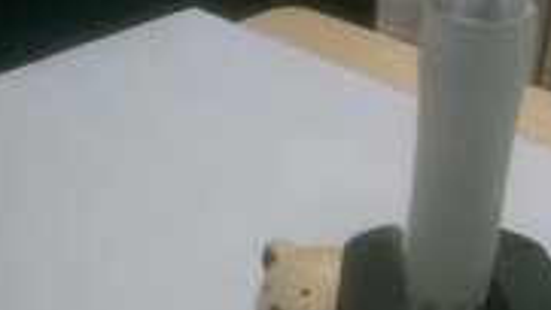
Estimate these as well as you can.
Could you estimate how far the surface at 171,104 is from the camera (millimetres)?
Approximately 403 mm

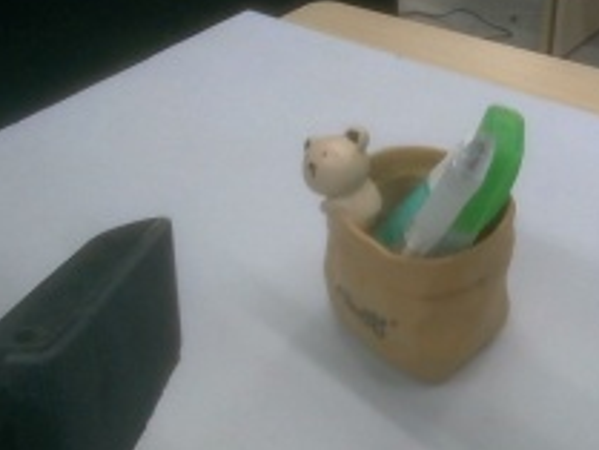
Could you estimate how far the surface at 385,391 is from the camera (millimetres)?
Approximately 273 mm

